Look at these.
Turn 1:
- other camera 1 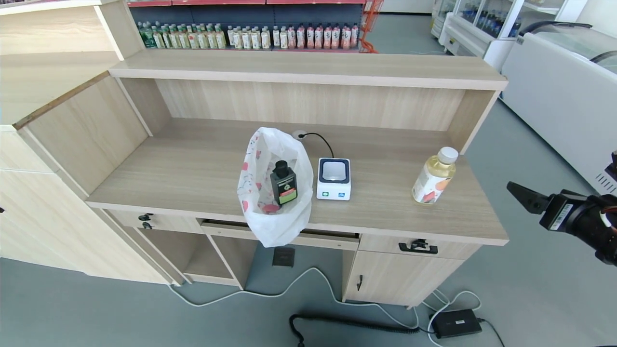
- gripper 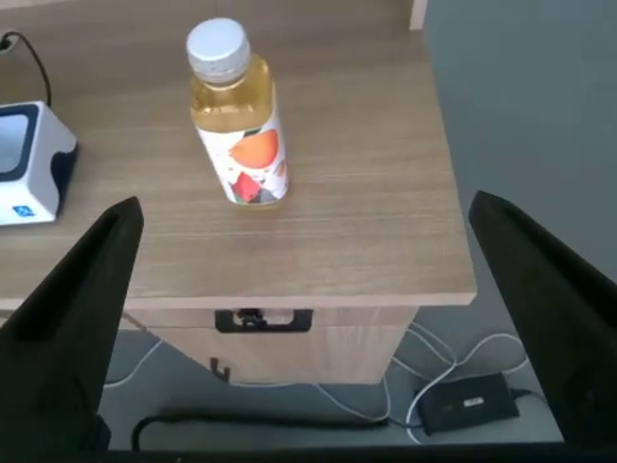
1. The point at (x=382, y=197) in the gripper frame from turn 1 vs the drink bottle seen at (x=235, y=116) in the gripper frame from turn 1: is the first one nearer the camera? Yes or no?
No.
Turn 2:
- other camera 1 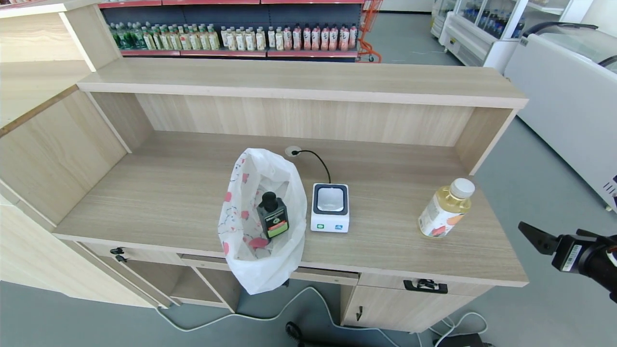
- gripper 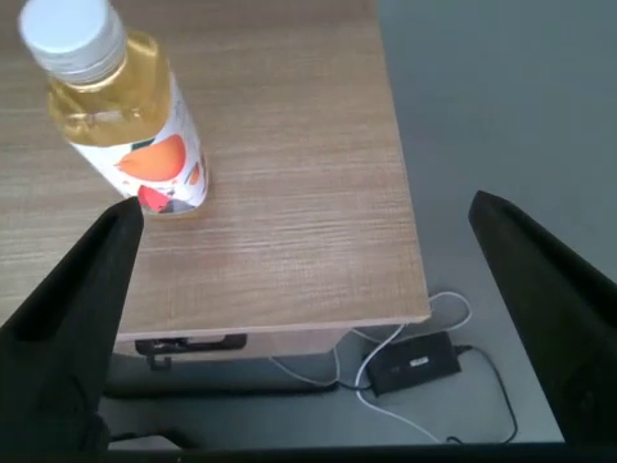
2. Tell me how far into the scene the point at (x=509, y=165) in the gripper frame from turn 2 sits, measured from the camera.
47.3 inches, roughly.
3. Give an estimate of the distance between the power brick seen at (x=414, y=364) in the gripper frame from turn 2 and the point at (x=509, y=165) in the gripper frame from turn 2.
Looks like 24.1 inches.
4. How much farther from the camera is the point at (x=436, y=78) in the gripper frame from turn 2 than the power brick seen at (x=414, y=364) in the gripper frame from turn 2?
It's 10.3 inches farther away.
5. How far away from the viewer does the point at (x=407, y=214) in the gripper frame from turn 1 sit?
Around 15.8 inches.
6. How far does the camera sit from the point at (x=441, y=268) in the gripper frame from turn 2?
Roughly 42.9 inches from the viewpoint.
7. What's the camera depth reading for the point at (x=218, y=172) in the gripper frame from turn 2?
The point at (x=218, y=172) in the gripper frame from turn 2 sits about 13.6 inches away.
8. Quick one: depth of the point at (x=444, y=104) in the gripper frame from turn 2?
It's roughly 48.3 inches from the lens.
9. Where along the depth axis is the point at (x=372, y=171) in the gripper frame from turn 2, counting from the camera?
Around 13.8 inches.
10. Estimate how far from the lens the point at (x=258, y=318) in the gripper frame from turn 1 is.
Somewhere near 16.5 inches.
